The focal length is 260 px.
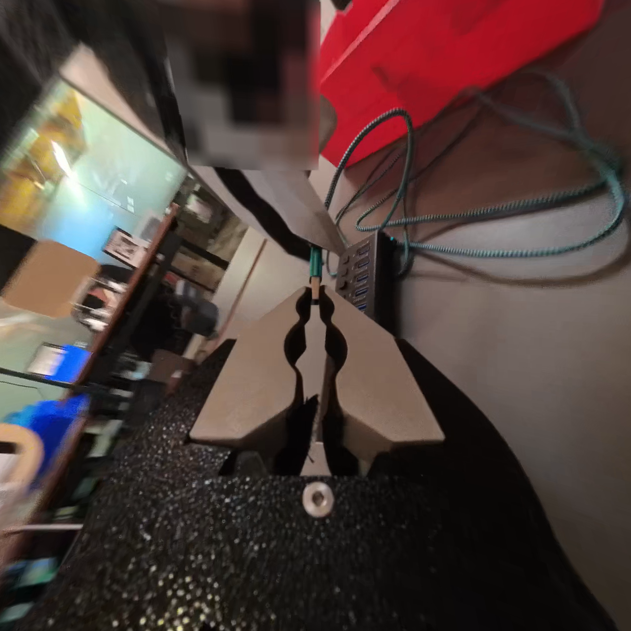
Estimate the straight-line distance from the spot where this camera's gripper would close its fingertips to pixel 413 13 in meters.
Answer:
0.227

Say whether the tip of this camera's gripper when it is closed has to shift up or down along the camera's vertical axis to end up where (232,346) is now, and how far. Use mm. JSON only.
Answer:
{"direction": "down", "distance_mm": 26}

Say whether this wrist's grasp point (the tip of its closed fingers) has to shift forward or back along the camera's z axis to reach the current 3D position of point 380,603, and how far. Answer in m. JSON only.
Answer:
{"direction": "back", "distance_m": 0.113}

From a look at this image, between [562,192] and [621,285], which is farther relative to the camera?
[562,192]

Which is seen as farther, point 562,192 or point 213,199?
point 213,199

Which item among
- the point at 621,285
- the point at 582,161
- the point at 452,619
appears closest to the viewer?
the point at 452,619

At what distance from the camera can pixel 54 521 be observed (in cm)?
133.0

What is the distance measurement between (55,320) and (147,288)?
235.6 centimetres

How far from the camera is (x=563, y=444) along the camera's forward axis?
0.367 feet

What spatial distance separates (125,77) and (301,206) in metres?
0.105

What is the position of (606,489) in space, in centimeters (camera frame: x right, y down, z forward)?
(10.9, 6.5, 9.9)

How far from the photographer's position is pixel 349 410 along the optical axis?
0.071m

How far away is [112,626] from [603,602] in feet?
0.479

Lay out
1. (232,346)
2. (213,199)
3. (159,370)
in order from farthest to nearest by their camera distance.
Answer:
1. (213,199)
2. (159,370)
3. (232,346)

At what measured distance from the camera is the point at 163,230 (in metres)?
1.475

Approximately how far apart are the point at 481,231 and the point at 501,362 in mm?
93

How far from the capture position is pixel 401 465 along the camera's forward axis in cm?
5.9

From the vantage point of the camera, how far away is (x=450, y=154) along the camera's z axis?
0.775 ft

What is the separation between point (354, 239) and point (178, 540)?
0.286m

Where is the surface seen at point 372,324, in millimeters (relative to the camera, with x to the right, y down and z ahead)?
(22, 4, 103)

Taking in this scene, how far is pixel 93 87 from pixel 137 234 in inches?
109.00

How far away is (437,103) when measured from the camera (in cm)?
25.7

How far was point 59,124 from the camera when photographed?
113.20 inches

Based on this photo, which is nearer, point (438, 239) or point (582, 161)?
point (582, 161)

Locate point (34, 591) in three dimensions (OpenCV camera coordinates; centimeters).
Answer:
(-160.8, 158.1, 151.6)

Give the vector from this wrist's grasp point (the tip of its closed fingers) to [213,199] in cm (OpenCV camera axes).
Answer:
(-164.5, -185.7, 411.4)

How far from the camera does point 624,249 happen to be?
12.3 centimetres
